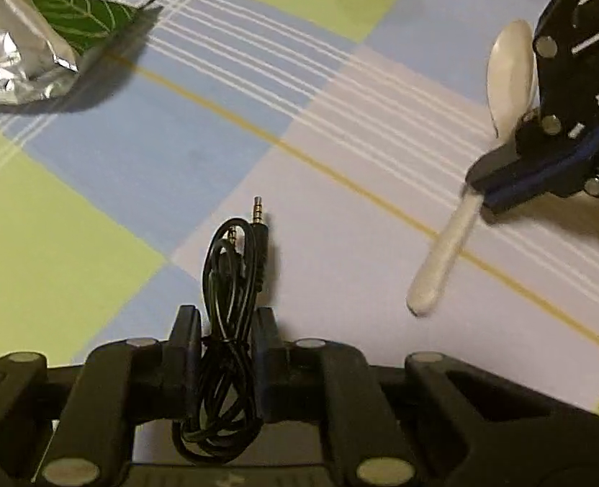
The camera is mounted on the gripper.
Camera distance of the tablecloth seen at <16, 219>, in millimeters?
213 millimeters
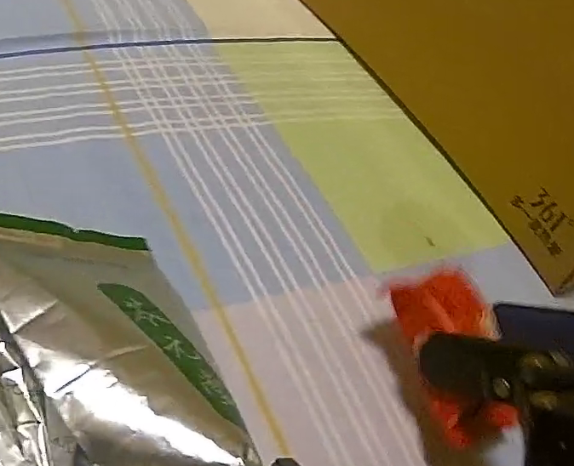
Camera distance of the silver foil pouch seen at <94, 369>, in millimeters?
128 millimeters
